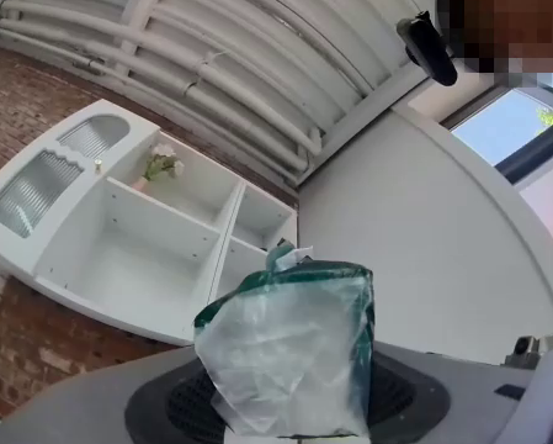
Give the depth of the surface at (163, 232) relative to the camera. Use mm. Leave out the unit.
615
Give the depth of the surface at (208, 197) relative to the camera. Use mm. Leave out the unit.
901
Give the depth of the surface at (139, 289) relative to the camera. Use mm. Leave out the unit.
546
